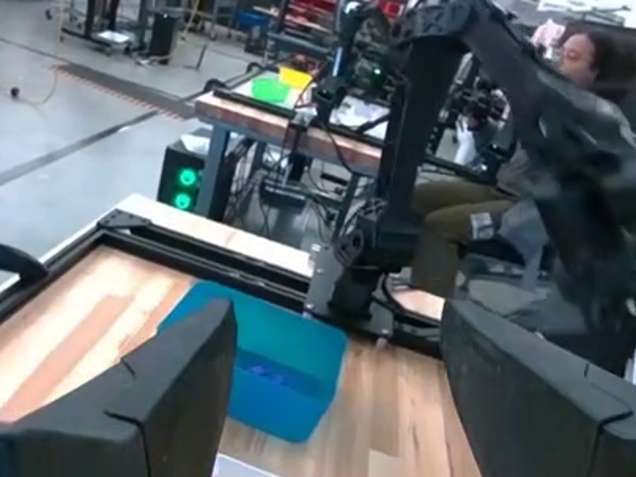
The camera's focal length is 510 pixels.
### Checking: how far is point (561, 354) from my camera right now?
about 7.9 cm

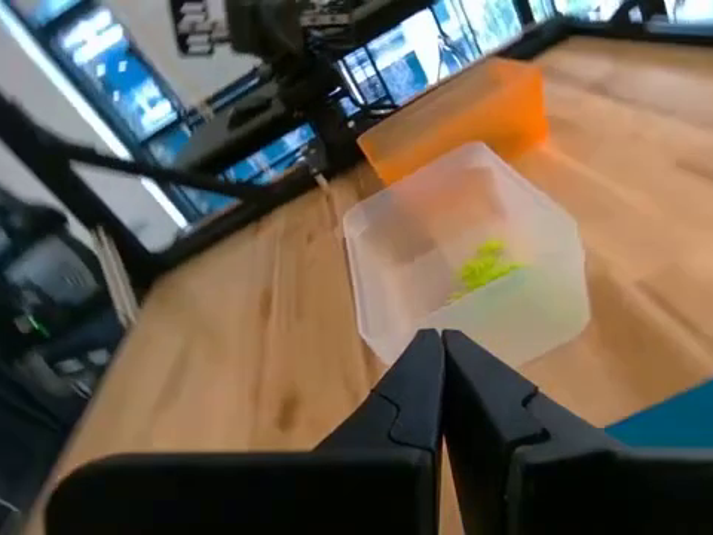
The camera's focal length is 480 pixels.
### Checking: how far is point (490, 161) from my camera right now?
about 37.3 cm

